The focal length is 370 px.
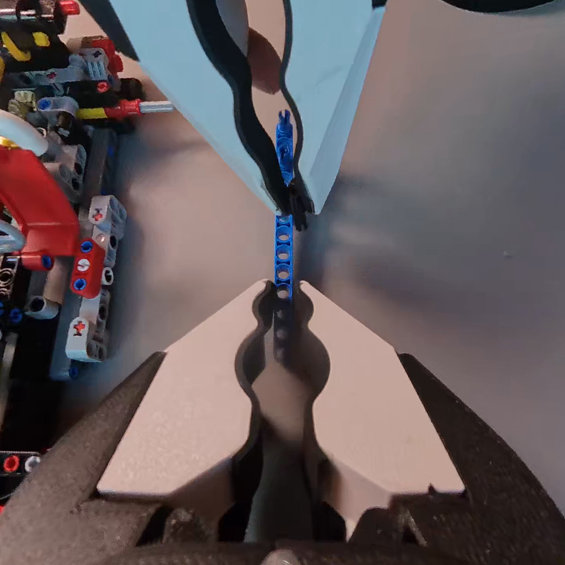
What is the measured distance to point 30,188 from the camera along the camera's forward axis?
0.462 ft

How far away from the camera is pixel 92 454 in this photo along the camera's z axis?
0.067m

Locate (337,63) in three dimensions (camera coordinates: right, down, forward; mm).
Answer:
(13, -53, 98)

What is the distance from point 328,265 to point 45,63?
157mm

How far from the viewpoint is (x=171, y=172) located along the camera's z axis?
0.612 feet

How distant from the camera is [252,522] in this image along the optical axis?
12.7 cm

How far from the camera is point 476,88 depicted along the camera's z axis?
19.1cm

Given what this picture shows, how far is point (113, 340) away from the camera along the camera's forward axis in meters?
0.157

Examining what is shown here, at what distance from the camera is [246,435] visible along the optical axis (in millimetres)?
71

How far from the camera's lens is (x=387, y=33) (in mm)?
208

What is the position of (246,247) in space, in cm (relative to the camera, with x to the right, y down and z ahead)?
(-1.6, -1.4, 16.9)

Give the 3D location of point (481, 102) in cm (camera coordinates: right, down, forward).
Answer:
(9.5, -8.4, 18.7)

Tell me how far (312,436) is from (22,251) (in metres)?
0.139

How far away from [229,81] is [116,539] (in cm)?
10.6

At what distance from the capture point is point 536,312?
0.148 meters
